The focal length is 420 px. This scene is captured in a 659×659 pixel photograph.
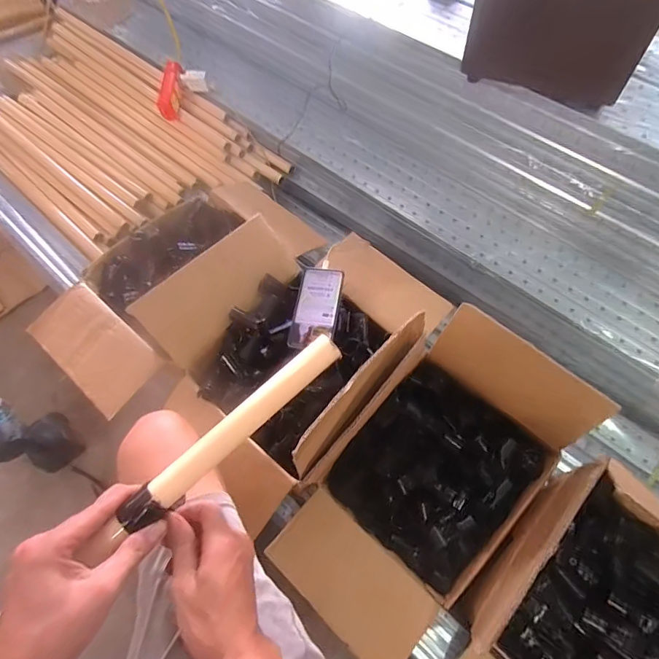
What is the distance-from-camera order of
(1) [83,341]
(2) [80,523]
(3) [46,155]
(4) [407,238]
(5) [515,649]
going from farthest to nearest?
(3) [46,155] → (4) [407,238] → (1) [83,341] → (5) [515,649] → (2) [80,523]

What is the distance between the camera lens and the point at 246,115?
3.630ft

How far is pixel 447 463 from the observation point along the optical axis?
2.343 feet

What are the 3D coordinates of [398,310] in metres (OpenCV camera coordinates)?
(0.135, -0.036, 0.820)

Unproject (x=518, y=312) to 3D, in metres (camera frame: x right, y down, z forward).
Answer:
(0.428, -0.039, 0.948)

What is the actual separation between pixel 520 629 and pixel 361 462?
1.087 feet

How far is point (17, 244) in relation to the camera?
3.518 feet

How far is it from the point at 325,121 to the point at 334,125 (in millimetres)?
26

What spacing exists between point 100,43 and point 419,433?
4.890 ft

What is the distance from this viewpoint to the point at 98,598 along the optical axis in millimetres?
305

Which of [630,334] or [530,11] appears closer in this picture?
[530,11]

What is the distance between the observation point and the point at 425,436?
727 mm

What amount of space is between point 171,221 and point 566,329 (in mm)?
879

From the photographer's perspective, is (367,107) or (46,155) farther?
(46,155)

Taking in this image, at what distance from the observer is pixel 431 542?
0.689 meters

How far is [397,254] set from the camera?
1.070 meters

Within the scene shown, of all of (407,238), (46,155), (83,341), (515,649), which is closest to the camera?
(515,649)

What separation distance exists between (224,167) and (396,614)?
1.072m

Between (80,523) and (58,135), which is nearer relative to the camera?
(80,523)

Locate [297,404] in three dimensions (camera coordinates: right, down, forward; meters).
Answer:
(-0.053, 0.123, 0.690)

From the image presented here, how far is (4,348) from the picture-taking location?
103.0 cm

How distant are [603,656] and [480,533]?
0.224m

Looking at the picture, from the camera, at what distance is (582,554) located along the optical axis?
0.656 meters
